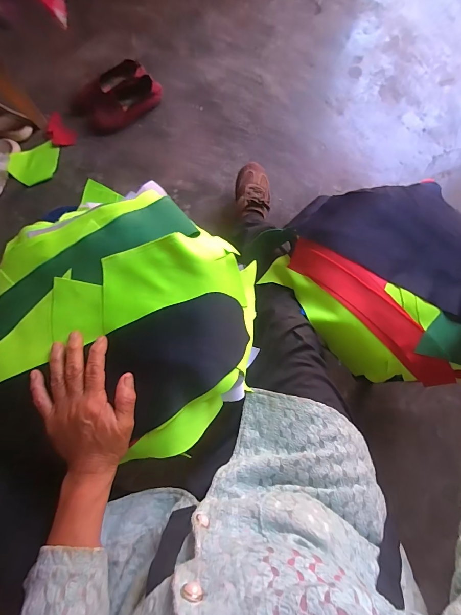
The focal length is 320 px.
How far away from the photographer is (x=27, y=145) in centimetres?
89.5

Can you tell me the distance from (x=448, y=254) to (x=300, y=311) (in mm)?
253

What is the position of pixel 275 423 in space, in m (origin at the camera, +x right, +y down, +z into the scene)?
(0.066, 0.169, 0.462)

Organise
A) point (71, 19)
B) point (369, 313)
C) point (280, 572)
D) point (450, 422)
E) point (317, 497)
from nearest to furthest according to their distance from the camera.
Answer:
point (280, 572) < point (317, 497) < point (369, 313) < point (450, 422) < point (71, 19)

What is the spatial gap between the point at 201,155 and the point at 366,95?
0.526 m

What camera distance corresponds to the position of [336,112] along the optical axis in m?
0.942

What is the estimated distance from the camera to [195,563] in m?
0.275

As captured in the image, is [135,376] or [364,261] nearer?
[135,376]

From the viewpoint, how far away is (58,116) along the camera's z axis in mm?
913

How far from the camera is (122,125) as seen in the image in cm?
91.8

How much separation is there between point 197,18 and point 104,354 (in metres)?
1.147

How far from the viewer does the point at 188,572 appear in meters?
0.266

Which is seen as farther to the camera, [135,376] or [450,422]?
[450,422]

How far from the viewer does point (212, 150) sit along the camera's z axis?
0.922 m

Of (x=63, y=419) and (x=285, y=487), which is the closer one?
(x=63, y=419)

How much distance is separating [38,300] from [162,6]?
3.686ft

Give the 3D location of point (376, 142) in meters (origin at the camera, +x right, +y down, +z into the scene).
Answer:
(0.422, -0.476, 0.916)

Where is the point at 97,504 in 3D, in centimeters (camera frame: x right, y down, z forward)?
(-14.4, 21.3, 34.4)

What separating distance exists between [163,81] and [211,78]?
0.454 feet

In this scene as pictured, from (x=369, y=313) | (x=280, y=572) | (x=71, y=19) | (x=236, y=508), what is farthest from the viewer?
(x=71, y=19)

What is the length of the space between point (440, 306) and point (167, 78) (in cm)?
93.3

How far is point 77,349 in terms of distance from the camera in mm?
377

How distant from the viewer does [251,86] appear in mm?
945
